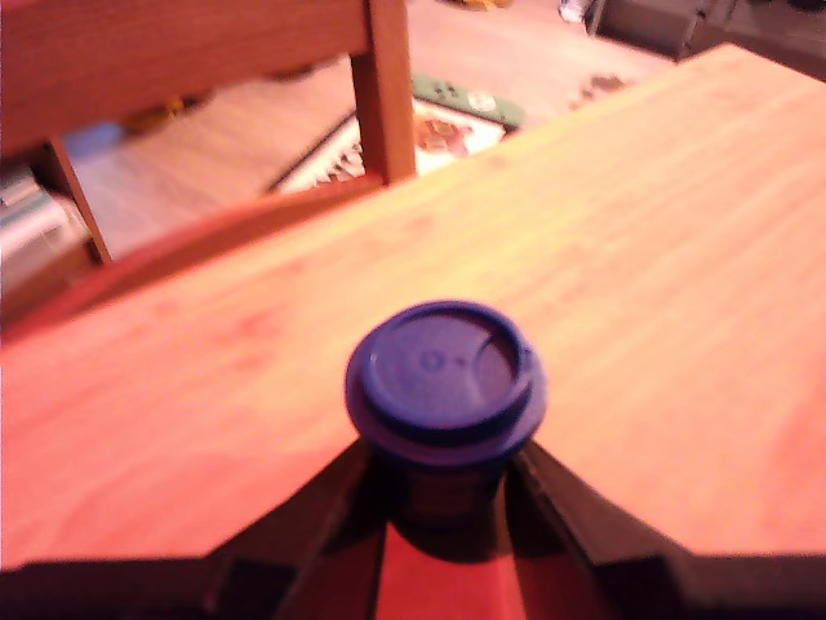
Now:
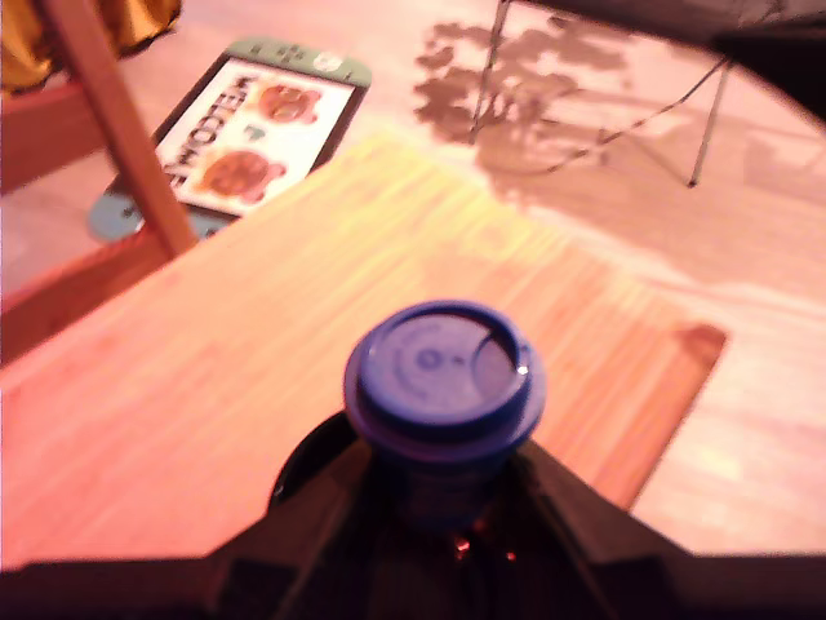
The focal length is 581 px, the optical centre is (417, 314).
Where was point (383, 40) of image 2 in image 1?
[539, 86]
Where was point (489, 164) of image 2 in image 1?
hidden
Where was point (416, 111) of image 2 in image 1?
hidden
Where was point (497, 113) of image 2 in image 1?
hidden
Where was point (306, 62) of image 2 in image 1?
[462, 99]
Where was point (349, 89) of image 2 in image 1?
[499, 128]
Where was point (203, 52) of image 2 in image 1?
hidden
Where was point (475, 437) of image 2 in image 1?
on the gripper
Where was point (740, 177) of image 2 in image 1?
out of view
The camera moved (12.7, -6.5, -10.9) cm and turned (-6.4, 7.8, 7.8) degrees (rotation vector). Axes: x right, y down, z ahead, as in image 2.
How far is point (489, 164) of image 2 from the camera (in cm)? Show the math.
Same point in image 1: hidden, so can't triangulate
Depth ≈ 157.5 cm
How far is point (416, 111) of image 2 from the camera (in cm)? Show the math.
Same point in image 1: hidden, so can't triangulate
Depth ≈ 164.8 cm
